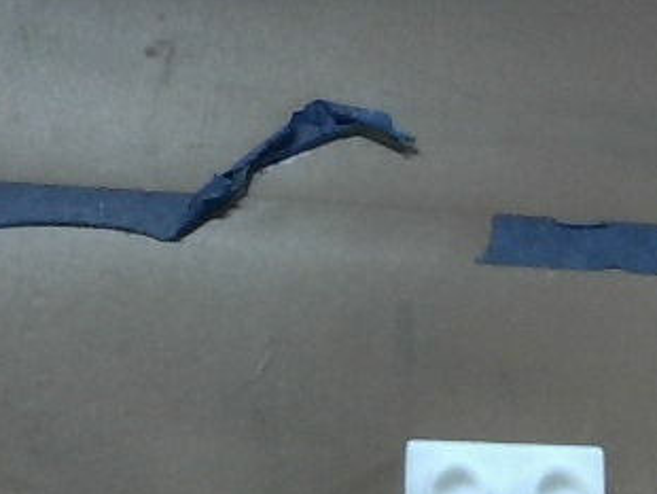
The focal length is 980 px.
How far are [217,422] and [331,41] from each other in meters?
0.079

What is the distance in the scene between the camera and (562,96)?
0.193 metres

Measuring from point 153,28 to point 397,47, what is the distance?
0.162 ft

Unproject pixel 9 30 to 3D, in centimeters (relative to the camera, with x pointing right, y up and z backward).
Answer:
(-6.4, 4.4, -20.4)

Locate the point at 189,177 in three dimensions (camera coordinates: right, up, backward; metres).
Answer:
(-0.027, 0.014, -0.193)

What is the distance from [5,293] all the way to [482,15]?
0.108 meters

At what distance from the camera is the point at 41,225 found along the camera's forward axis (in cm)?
19.2

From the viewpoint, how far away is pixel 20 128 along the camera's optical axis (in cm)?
19.8

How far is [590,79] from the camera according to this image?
194mm

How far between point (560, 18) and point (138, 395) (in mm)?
112

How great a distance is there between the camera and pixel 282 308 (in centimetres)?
18.4

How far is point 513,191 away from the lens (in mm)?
188

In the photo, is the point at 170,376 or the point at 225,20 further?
the point at 225,20

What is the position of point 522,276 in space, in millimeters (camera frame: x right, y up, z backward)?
(37, -6, -183)

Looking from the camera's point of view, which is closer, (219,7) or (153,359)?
(153,359)

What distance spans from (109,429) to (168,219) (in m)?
0.040

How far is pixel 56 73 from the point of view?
20.1 centimetres

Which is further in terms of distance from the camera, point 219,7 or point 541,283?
point 219,7

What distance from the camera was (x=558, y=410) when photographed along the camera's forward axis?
175mm

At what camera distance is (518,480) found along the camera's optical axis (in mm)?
152
